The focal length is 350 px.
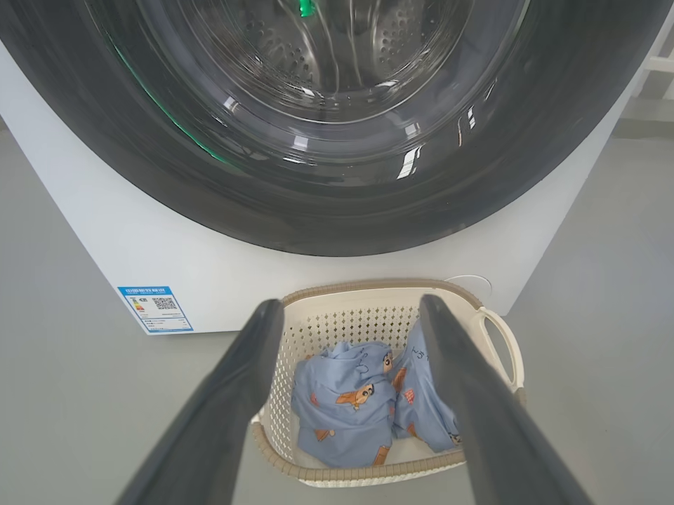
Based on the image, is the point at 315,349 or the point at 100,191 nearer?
the point at 100,191

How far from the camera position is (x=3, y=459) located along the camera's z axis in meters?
0.422

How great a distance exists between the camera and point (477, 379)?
72mm

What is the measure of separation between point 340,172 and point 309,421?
0.960ft

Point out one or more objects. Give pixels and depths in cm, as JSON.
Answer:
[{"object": "door", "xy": [184, 178], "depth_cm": 31.5}]

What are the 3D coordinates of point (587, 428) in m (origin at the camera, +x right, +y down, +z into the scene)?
(0.340, 0.240, 0.439)

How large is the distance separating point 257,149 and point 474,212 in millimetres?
217

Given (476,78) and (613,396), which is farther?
(613,396)

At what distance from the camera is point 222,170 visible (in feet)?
1.034

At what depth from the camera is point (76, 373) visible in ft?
1.655

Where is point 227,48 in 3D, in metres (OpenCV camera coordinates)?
(-0.095, -0.177, 0.299)

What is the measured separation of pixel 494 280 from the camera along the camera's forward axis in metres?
0.480

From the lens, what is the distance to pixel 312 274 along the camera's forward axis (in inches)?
17.66

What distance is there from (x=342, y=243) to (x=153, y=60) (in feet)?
0.740

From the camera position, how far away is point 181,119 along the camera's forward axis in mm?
294

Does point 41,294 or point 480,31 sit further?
point 41,294

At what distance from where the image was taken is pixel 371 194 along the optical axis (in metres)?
0.330

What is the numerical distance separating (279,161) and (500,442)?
1.008 feet
